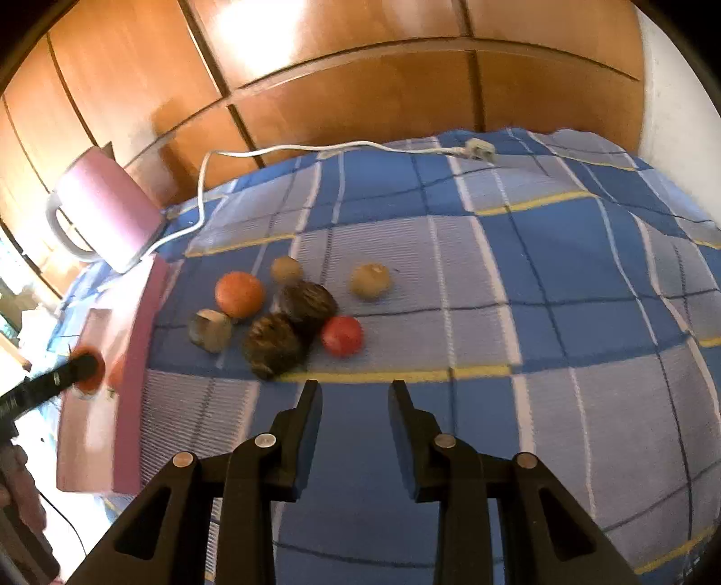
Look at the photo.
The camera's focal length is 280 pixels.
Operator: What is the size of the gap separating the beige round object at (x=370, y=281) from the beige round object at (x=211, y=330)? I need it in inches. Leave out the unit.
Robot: 3.9
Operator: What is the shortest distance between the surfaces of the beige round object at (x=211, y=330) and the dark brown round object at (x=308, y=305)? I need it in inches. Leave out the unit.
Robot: 2.3
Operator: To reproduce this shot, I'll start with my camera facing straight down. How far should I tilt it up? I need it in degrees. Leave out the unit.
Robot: 42
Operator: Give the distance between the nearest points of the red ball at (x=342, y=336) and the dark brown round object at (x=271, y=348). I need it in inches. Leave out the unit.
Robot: 0.5
